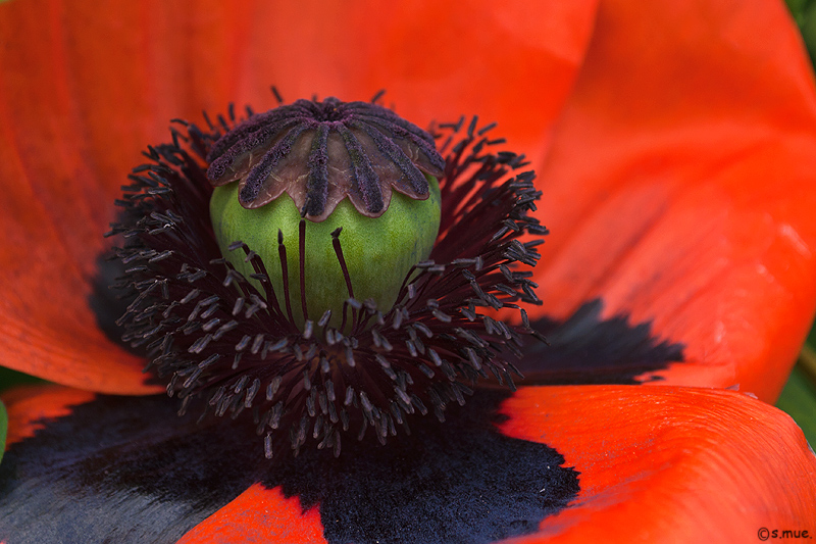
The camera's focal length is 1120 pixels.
Q1. Find the distance between the poppy seed capsule and the camera.
A1. 9.7cm

Q2. the dark purple stigma or point (x=784, y=44) nearer to camera
A2. The dark purple stigma

Q3. Please determine how far apart the poppy seed capsule at (x=334, y=196) and the dark purple stigma at (x=325, y=158) are.
A3. 0.4cm

Q4. Between point (x=407, y=224) and point (x=672, y=38), which is further from where the shot was taken?
A4. Point (x=672, y=38)

Q5. how far away is point (x=706, y=455) from the camera in this shot
A5. 8.8cm

